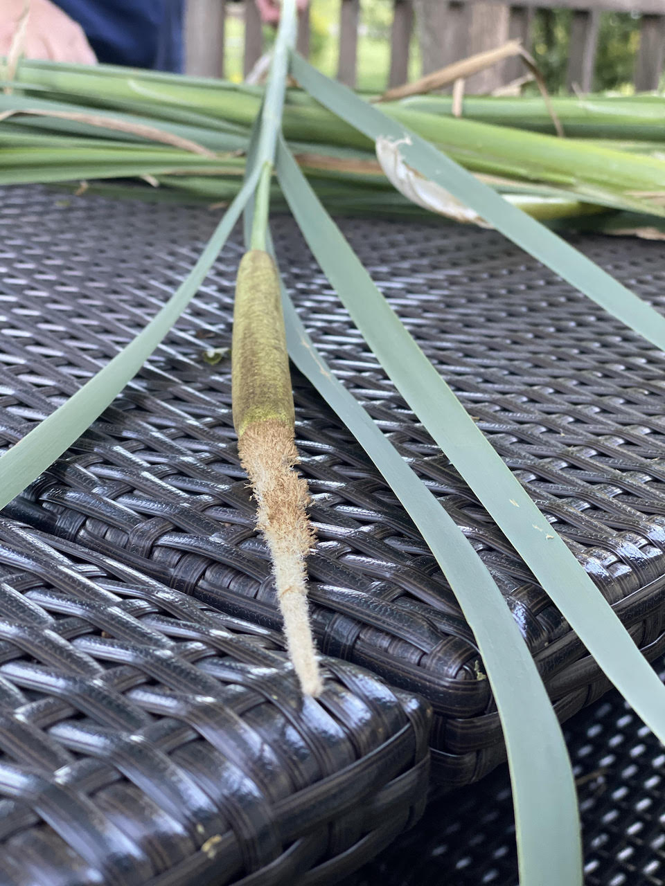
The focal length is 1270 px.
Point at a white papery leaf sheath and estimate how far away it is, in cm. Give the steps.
Pixel: (421, 185)
Opposite edges: (376, 149), (490, 227)
Size in the image = sqrt((490 - 376)^2 + (227 - 149)^2) = 138 px
Physical size ≈ 9.1 cm
Distance = focal length * physical size / size in the image = 1270 * 9.1 / 138 = 83.7 cm
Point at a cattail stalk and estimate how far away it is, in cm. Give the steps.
Pixel: (271, 437)
Opposite edges: (267, 163), (303, 690)
Size in the image = sqrt((303 - 267)^2 + (690 - 163)^2) = 528 px
Physical size ≈ 26.5 cm
Distance = focal length * physical size / size in the image = 1270 * 26.5 / 528 = 63.7 cm
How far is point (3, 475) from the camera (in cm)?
62.8
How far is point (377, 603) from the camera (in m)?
0.61
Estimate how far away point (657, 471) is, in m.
0.67
